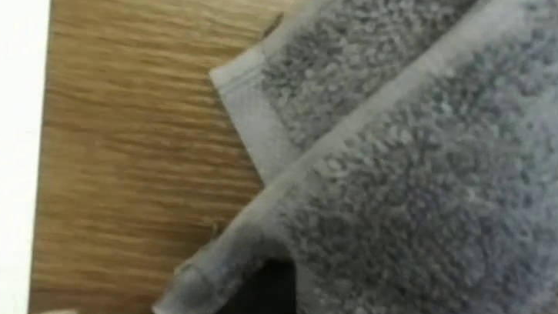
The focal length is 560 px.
> Measure how far the point at 171,203 and the point at 71,154 are from each other. Report lengths in mm.
30
> distance camera the point at 138,212
Report lengths in mm.
164
> Given 85 millimeters, is the point at 71,154 nearer the camera than that? Reply YES or NO.
NO
> In this picture, how far from the camera is the point at 171,203 (mm)?
163
> depth from camera for the point at 129,212
Report lengths in mm.
164
> How far off is the point at 198,55 from the point at 116,135 (mm)?
32
> What's the camera's distance to the point at 198,55 (mm)?
159
> How far is the point at 129,212 to the point at 62,28 (mm)?
52
